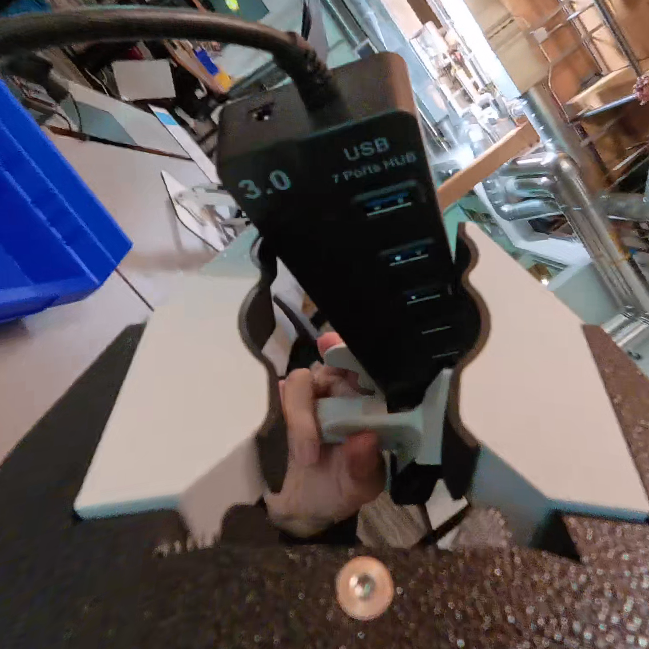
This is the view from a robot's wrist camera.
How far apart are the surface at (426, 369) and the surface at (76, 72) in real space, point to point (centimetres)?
My estimate is 428.5 cm.
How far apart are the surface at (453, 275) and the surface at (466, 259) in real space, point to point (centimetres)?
My estimate is 1.7 cm.
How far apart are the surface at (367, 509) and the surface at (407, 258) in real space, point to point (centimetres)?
My estimate is 314.3 cm.
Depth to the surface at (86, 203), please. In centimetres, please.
I'd estimate 47.7 cm.
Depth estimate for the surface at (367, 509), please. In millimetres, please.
It's 3042 mm away.
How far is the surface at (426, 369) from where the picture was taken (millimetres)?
Roughly 183 mm from the viewpoint.
